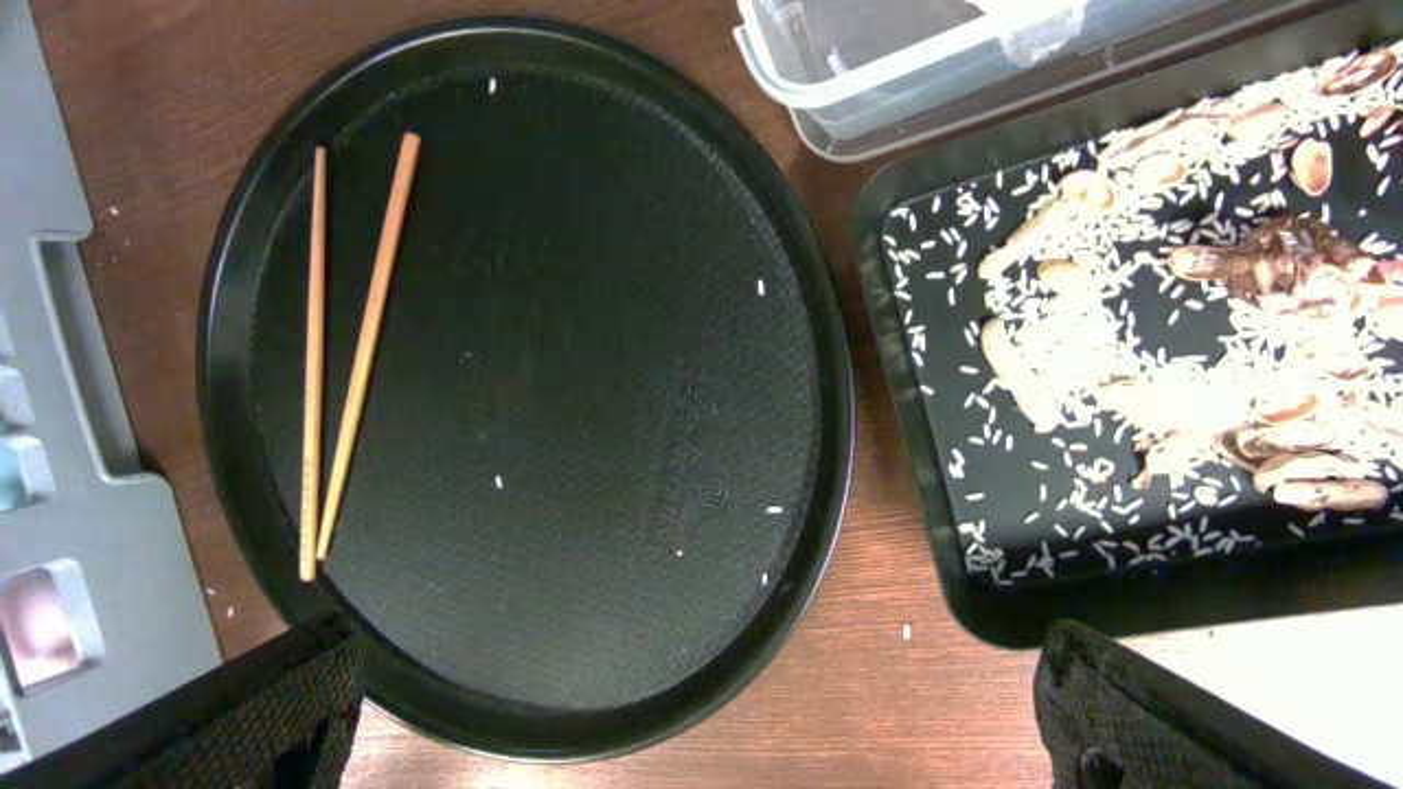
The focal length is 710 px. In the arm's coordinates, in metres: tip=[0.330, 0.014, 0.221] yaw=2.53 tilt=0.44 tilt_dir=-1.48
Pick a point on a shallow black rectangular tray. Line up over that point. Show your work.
Shallow black rectangular tray: at (1322, 573)
Spot straight below the gripper: (846, 435)
Error right in the picture ≈ 0.167 m
Error up in the picture ≈ -0.041 m
Picture right, in the arm's axes = (cos(yaw), sin(yaw)) = (cos(2.53), sin(2.53)) = (-0.819, 0.574)
Picture up, in the arm's axes = (-sin(yaw), cos(yaw)) = (-0.574, -0.819)
Move = error right · picture right + error up · picture up = 0.167 · (-0.819, 0.574) + (-0.041) · (-0.574, -0.819) = (-0.113, 0.129) m
New position = tip + move = (0.330, 0.014) + (-0.113, 0.129) = (0.217, 0.143) m
Distance to move = √((-0.113)² + 0.129²) = 0.171 m
Lined up to begin with (within 0.02 m)? 0.171 ≥ 0.02, so no
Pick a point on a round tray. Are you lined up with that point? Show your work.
Round tray: at (597, 489)
Spot straight below the gripper: (846, 435)
Error right in the picture ≈ -0.120 m
Error up in the picture ≈ -0.036 m
Picture right, in the arm's axes = (cos(yaw), sin(yaw)) = (cos(2.53), sin(2.53)) = (-0.819, 0.574)
Picture up, in the arm's axes = (-sin(yaw), cos(yaw)) = (-0.574, -0.819)
Move = error right · picture right + error up · picture up = -0.120 · (-0.819, 0.574) + (-0.036) · (-0.574, -0.819) = (0.119, -0.039) m
New position = tip + move = (0.330, 0.014) + (0.119, -0.039) = (0.449, -0.025) m
Distance to move = √(0.119² + (-0.039)²) = 0.125 m
Lined up (within 0.02 m)? 0.125 ≥ 0.02, so no
